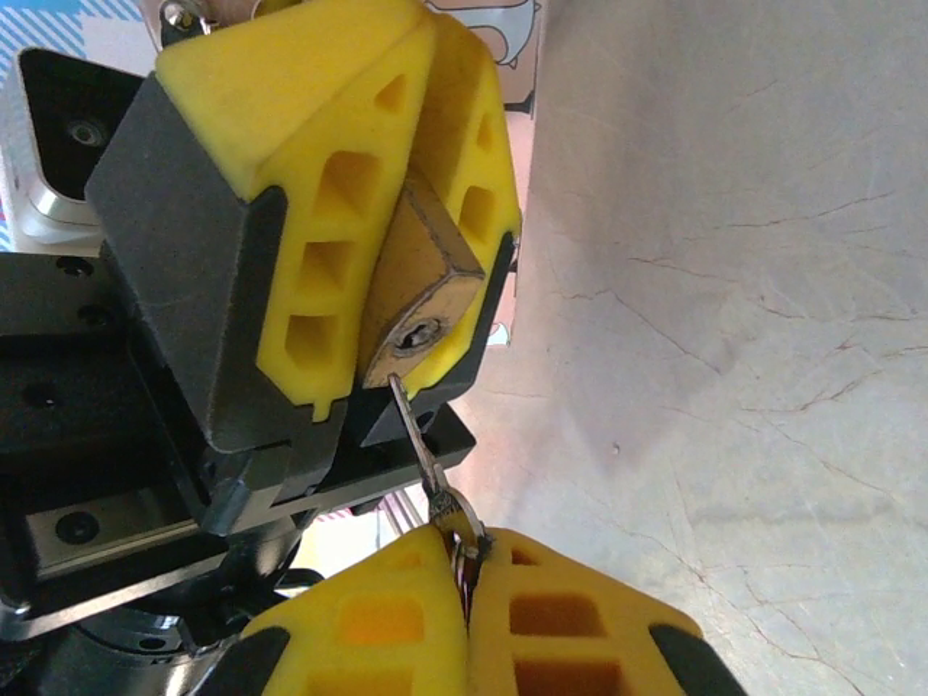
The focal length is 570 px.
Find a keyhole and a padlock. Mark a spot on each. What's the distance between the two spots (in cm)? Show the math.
Keyhole: at (421, 337), depth ≈ 9.4 cm
Padlock: at (419, 297), depth ≈ 8.5 cm
Offset in the image plane ≈ 0.6 cm
Depth offset = 9.4 − 8.5 = 0.9 cm
Total distance = √(offset in the image plane² + depth offset²) = √(0.6² + 0.9²) = 1.1 cm
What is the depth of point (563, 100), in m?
0.23
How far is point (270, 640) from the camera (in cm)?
6.1
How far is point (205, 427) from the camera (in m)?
0.08
